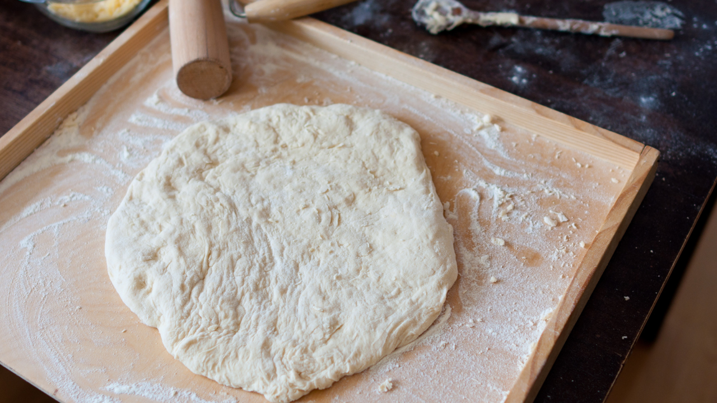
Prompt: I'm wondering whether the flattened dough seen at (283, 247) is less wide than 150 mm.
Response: no

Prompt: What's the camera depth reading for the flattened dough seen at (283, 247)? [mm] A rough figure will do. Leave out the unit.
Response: 523

